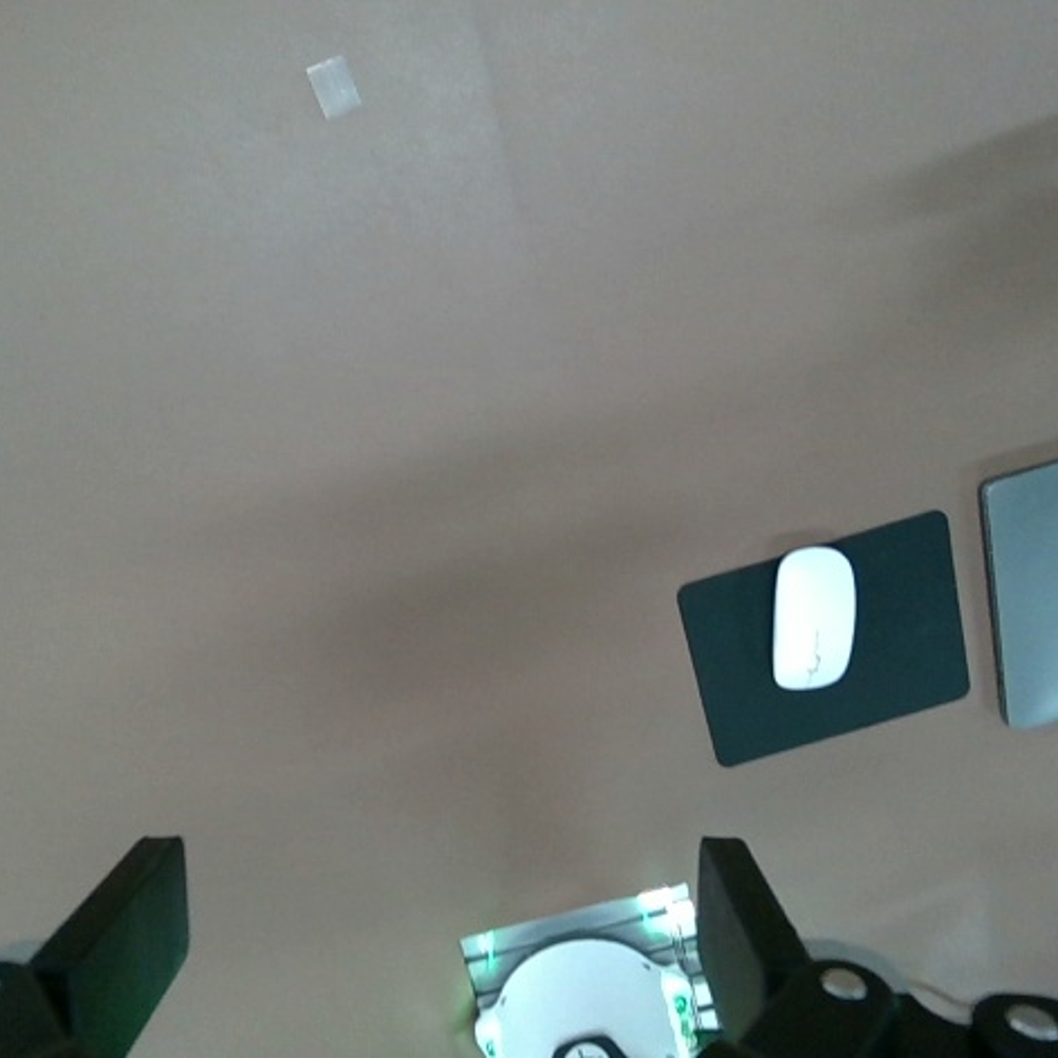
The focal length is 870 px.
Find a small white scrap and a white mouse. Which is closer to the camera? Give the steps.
Small white scrap: pixel (335, 84), depth ≈ 52.6 cm
White mouse: pixel (817, 574), depth ≈ 62.7 cm
Depths: 52.6 < 62.7
Closer to the camera: small white scrap
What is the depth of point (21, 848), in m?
0.68
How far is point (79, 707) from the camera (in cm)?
64.1
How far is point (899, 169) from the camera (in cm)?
56.0
